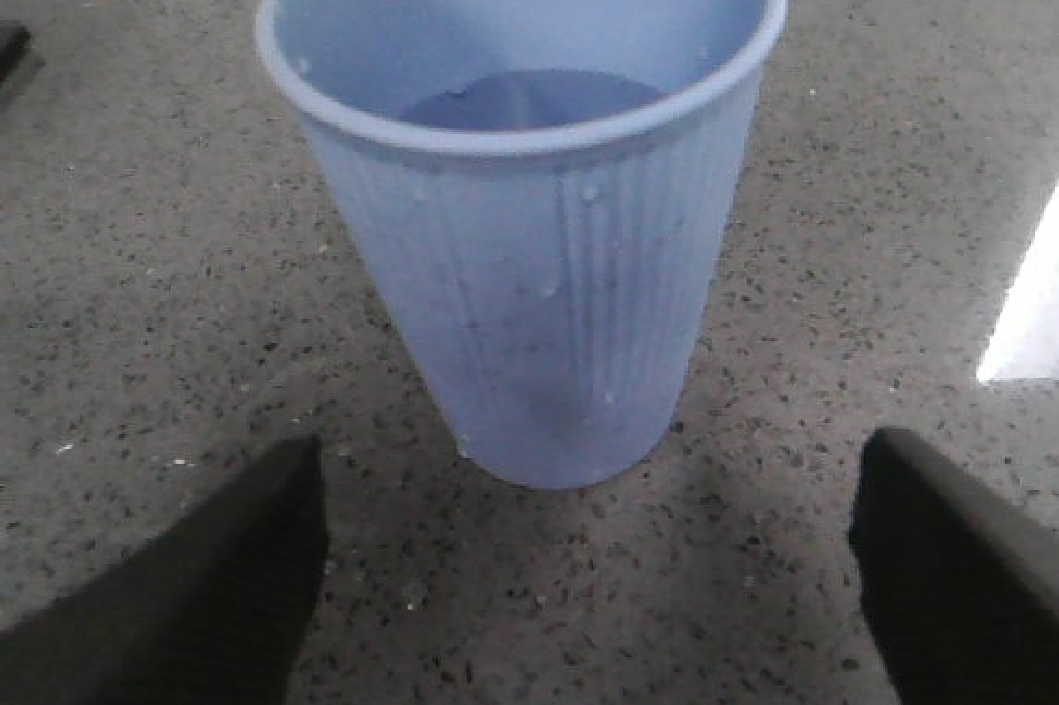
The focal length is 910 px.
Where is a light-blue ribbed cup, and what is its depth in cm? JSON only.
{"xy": [542, 242], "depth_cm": 13.0}
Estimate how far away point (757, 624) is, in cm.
17.7
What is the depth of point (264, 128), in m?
0.299
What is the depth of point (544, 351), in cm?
15.2
